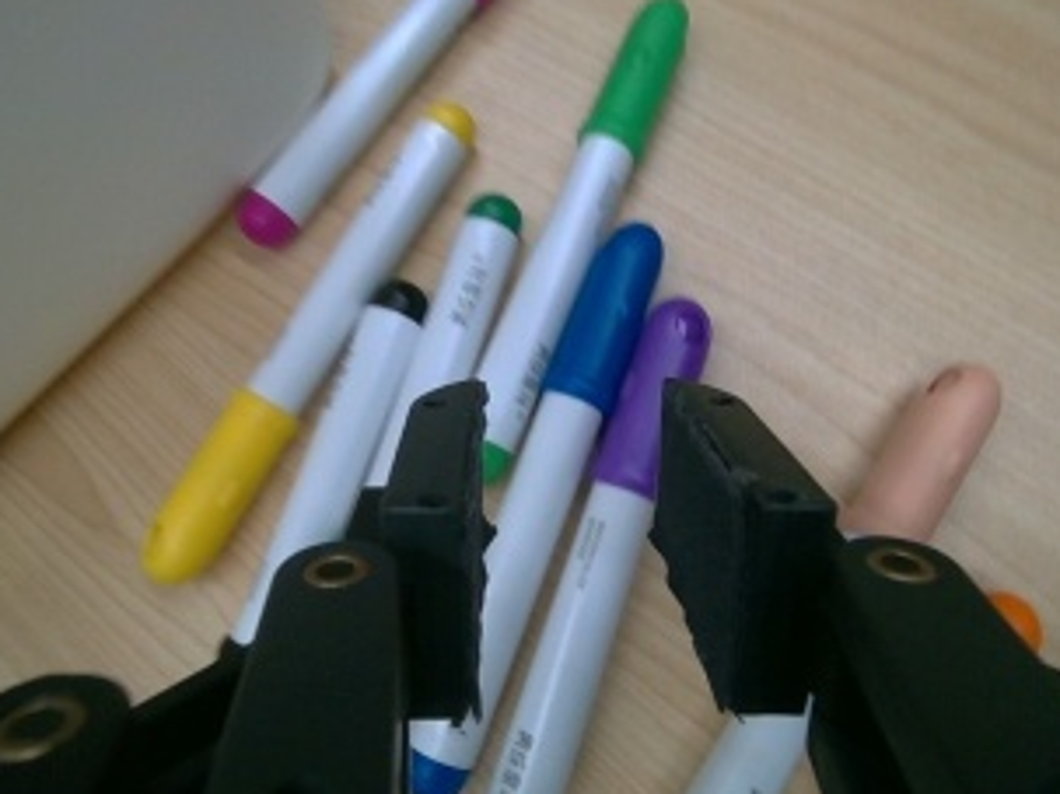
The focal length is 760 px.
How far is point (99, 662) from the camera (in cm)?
17.7
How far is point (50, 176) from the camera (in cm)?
14.6
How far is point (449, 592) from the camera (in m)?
0.074
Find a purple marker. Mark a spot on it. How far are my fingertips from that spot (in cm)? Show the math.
Where the fingertips would meet: pixel (566, 432), depth ≈ 11.2 cm
Purple marker: pixel (550, 718), depth ≈ 15.7 cm
Forward = object depth − fingertip depth = 15.7 − 11.2 = 4.5 cm
Right of the fingertips ≈ 0.0 cm
Down from the fingertips ≈ 6.2 cm
Straight-line distance = √(forward² + right² + down²) = √(4.5² + 0.0² + 6.2²) = 7.7 cm
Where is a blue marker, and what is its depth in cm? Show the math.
Location: (603, 330)
Opposite edges: (505, 501), (560, 522)
Apparent size = √((560 − 505)² + (522 − 501)²) = 59 px
Actual size ≈ 1.3 cm
Distance = focal length × actual size / apparent size = 760 × 1.3 / 59 = 16.7 cm
